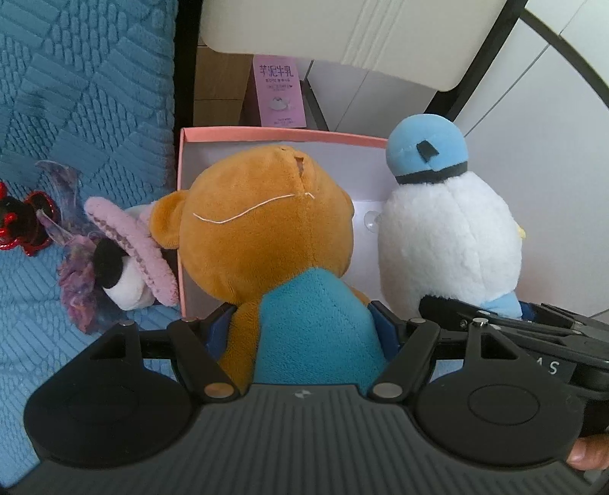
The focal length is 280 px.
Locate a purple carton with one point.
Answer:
[281, 95]

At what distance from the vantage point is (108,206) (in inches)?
7.30

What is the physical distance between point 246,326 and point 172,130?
0.494ft

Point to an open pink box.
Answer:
(267,134)

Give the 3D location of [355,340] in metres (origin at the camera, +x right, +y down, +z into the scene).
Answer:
(0.021, 0.040, 0.110)

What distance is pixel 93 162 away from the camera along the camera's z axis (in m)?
0.183

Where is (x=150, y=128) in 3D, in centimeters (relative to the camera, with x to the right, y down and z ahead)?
(-10.8, -8.0, 17.0)

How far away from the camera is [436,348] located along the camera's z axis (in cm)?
8.6

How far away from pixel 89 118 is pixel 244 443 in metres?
0.218

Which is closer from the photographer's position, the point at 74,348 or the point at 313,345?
the point at 313,345

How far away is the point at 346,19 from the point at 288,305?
20.7 cm

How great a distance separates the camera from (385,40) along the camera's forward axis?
0.189 metres

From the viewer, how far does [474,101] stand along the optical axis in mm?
390

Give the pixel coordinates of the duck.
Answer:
[449,235]

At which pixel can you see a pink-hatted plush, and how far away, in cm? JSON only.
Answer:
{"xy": [125, 263], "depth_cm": 19.0}

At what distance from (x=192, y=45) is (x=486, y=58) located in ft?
0.924

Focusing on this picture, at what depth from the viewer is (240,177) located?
0.125 metres

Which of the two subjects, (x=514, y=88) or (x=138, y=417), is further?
(x=514, y=88)

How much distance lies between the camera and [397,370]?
69mm

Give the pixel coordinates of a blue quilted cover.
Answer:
(76, 95)

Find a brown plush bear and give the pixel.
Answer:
(262, 229)

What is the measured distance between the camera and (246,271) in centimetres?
12.6
